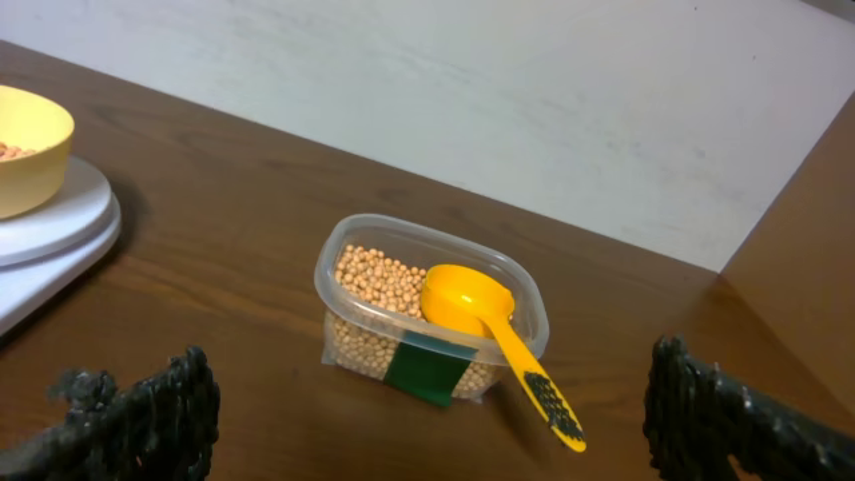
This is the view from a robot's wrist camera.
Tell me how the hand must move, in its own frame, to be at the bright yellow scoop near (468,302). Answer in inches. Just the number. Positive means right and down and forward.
1.1, 3.4, 6.8
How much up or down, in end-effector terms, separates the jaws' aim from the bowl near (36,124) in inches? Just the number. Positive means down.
-0.7
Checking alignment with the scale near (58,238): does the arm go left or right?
left
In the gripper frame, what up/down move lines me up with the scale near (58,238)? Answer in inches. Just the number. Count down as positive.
1.5
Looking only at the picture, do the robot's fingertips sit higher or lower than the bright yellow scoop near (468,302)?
lower
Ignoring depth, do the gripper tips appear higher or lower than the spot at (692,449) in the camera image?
higher
